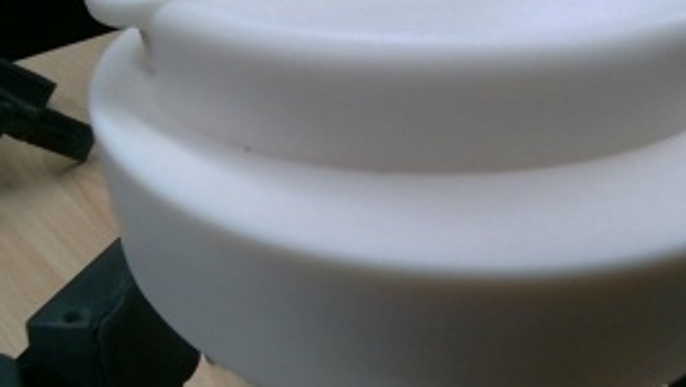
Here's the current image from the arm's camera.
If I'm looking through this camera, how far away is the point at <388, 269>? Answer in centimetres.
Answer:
approximately 4.4 cm
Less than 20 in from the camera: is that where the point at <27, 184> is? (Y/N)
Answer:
Y
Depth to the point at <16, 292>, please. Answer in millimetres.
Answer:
approximately 285 mm
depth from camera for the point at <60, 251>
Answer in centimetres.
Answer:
approximately 30.7 cm
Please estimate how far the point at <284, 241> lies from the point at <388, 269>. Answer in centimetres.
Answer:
approximately 0.9 cm
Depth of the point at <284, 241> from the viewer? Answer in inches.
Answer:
approximately 1.8 in
